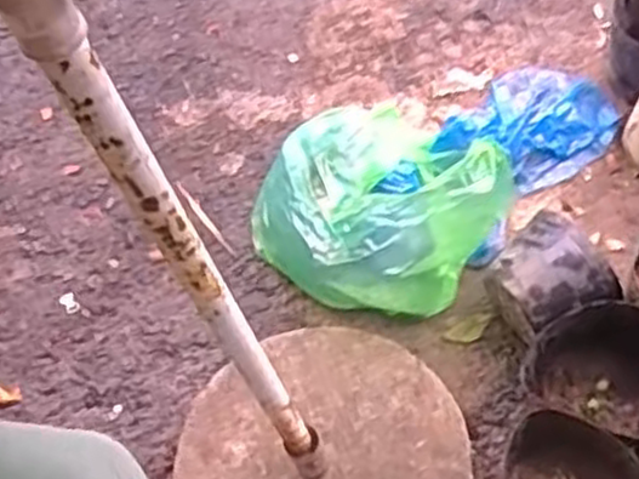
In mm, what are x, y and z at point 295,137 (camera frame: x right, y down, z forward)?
(-39, -168, 1435)

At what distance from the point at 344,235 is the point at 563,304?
1.099 feet

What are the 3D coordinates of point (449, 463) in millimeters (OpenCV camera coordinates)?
(183, 316, 1228)

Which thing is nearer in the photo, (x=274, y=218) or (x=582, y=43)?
(x=274, y=218)

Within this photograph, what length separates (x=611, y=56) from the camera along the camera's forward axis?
153.0 centimetres

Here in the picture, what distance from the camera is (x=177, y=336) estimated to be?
1437 mm

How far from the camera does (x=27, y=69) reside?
1683 mm

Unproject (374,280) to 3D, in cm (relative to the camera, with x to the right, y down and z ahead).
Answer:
(8.3, 6.2, 131.3)

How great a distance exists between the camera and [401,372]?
4.270 feet

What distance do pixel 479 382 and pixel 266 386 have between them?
19.78 inches

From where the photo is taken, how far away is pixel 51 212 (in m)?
1.57

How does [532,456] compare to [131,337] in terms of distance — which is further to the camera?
[131,337]

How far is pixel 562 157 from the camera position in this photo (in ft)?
4.92

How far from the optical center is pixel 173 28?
5.753 ft

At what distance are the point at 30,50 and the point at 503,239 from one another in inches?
42.71

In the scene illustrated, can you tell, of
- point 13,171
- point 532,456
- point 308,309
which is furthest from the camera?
point 13,171

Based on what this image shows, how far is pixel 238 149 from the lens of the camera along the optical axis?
1.59m

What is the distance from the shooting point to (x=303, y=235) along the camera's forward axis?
1.30m

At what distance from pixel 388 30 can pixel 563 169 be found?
0.44 m

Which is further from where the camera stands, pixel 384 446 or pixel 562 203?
pixel 562 203

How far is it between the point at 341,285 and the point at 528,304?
0.938 ft

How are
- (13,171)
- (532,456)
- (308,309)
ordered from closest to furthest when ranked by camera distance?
(532,456) → (308,309) → (13,171)

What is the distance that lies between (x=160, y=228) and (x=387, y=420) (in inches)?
27.11
